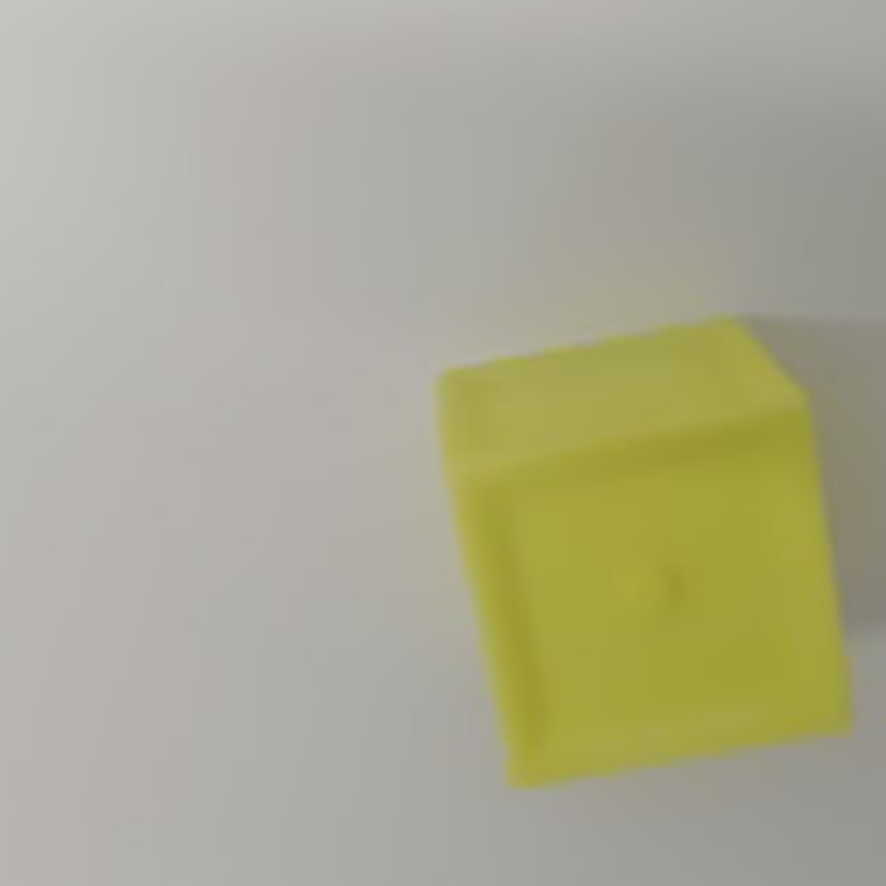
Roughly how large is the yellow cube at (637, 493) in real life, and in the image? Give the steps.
Physical size ≈ 7.1 cm
Endpoints: (609, 341), (686, 754)
Apparent size = √((686 − 609)² + (754 − 341)²) = 420 px
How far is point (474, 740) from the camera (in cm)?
33.0
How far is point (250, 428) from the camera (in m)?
0.313
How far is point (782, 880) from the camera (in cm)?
33.8
